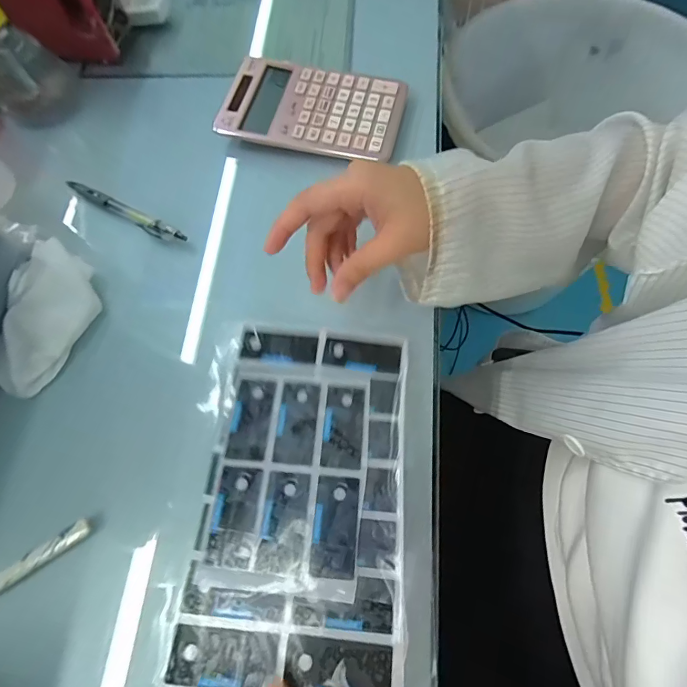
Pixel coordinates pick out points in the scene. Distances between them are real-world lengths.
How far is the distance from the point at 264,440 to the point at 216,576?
8.5 centimetres

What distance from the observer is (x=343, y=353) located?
1.068 ft

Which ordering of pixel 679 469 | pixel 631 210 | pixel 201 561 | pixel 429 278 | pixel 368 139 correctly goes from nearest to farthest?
pixel 679 469
pixel 201 561
pixel 429 278
pixel 631 210
pixel 368 139

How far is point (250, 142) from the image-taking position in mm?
415

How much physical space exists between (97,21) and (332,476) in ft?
1.70

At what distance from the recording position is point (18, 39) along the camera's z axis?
408 mm

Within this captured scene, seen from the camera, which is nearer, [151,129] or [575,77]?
[151,129]

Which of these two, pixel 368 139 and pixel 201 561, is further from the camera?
pixel 368 139

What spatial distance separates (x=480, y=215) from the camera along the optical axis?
0.28m

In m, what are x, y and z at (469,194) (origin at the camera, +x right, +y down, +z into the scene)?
(0.081, -0.096, 0.268)

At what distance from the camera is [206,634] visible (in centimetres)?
23.9

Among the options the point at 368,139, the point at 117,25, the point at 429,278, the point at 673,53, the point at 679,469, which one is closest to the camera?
the point at 679,469

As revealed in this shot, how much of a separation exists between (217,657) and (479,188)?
0.32 m

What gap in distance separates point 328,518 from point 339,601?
4.6 cm

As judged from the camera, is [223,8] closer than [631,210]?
No

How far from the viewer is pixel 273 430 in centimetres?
29.3

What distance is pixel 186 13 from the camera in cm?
50.9

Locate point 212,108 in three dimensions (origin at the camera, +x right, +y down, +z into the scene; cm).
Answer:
(-15.5, -27.7, 49.4)

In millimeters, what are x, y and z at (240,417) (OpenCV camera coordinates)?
(-73, 53, 297)

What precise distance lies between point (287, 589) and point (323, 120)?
0.40 metres

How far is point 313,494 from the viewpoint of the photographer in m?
0.28

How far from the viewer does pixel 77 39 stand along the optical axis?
45.6cm

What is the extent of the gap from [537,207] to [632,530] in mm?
216
